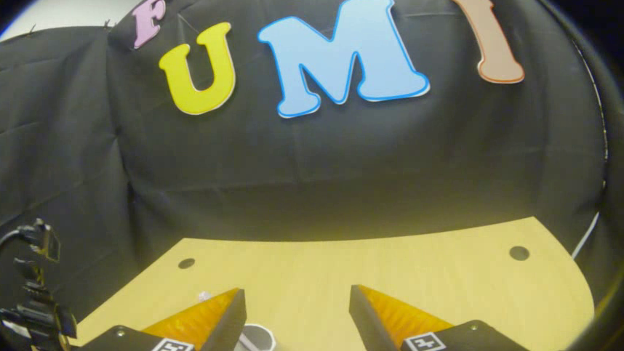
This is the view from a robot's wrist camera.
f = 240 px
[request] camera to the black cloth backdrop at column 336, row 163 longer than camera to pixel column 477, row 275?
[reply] Yep.
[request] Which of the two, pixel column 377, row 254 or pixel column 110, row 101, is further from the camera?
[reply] Pixel column 110, row 101, by depth.
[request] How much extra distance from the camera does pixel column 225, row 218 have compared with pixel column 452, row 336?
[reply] About 26.7 inches.
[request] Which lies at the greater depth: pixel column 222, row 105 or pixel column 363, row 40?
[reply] I think pixel column 222, row 105.
